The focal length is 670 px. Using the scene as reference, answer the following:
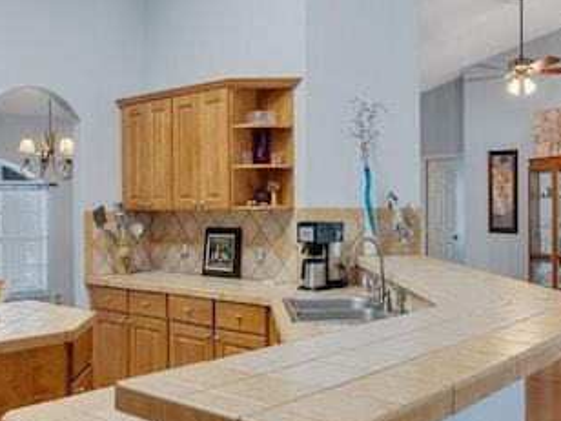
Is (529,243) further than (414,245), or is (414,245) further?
(529,243)

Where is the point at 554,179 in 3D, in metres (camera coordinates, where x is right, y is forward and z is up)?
(3.13, 7.60, 0.36)

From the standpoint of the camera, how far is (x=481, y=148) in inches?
333

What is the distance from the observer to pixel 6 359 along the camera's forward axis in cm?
245

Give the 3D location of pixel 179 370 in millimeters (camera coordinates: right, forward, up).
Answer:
(-167, 1104, -264)

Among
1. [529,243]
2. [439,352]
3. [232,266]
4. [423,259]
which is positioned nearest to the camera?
[439,352]

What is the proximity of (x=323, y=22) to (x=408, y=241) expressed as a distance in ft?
4.83

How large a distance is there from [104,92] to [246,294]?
2.09m

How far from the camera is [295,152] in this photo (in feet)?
14.1

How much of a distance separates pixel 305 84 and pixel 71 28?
5.98 ft

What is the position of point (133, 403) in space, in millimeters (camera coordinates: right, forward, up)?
(-215, 982, -283)

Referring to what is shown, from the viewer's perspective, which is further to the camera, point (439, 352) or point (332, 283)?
point (332, 283)

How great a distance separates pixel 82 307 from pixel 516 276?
535 centimetres

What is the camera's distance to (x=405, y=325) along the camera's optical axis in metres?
1.55

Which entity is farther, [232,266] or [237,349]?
[232,266]

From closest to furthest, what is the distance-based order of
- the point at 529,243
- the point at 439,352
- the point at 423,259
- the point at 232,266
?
1. the point at 439,352
2. the point at 423,259
3. the point at 232,266
4. the point at 529,243

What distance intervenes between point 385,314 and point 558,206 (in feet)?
17.4

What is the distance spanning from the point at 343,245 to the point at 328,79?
105 centimetres

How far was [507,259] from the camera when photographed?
821 cm

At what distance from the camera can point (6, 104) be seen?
747 cm

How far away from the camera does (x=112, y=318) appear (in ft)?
15.6

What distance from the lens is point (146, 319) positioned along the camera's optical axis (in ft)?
14.8

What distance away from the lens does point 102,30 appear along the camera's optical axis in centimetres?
496
